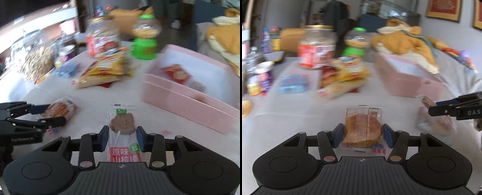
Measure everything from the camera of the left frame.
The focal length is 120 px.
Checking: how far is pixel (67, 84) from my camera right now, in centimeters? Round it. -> 31 cm
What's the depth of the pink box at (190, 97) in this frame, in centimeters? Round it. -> 18 cm
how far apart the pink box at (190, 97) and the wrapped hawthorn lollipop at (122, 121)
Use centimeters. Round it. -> 13 cm
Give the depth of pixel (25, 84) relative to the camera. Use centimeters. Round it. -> 57 cm
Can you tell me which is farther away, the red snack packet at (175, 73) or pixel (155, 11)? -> Pixel (155, 11)
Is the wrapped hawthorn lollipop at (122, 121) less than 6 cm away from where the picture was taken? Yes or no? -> No
